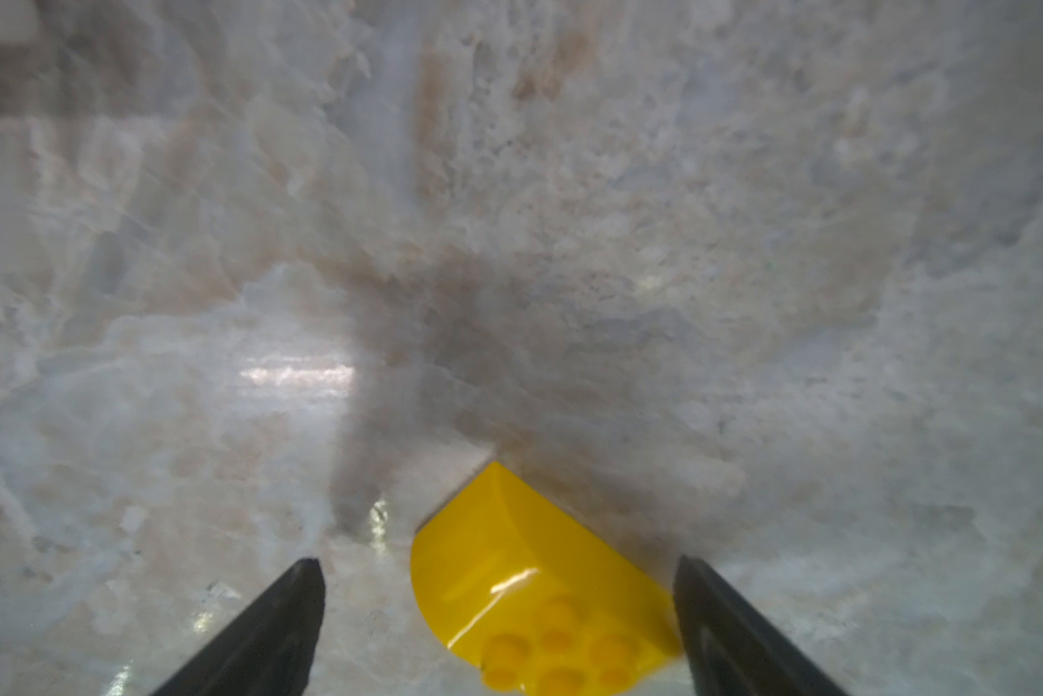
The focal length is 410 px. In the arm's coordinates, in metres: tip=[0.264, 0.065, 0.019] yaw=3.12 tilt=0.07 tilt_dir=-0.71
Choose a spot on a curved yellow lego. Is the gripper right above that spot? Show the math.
Curved yellow lego: at (534, 615)
Spot straight below the gripper: (497, 582)
Error right in the image ≈ 0.008 m
Error up in the image ≈ 0.008 m, ignoring height (the point only appears below the landing spot because of the viewpoint)
Image right, in the arm's axes = (cos(yaw), sin(yaw)) = (cos(3.12), sin(3.12)) = (-1.000, 0.022)
Image up, in the arm's axes = (-sin(yaw), cos(yaw)) = (-0.022, -1.000)
Move = error right × image right + error up × image up = 0.008 × (-1.000, 0.022) + 0.008 × (-0.022, -1.000) = (-0.008, -0.008) m
New position = tip + move = (0.264, 0.065) + (-0.008, -0.008) = (0.256, 0.057) m
Distance to move = √((-0.008)² + (-0.008)²) = 0.011 m
Lined up (within 0.02 m)? 0.011 < 0.02, so yes
